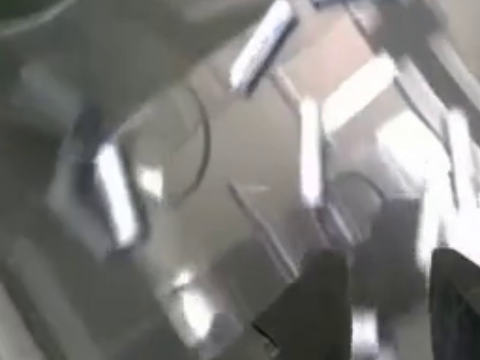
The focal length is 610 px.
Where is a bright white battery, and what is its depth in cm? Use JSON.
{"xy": [274, 27], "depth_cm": 25.4}
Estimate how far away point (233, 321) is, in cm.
25.5
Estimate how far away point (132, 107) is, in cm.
27.2
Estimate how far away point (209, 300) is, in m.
0.257
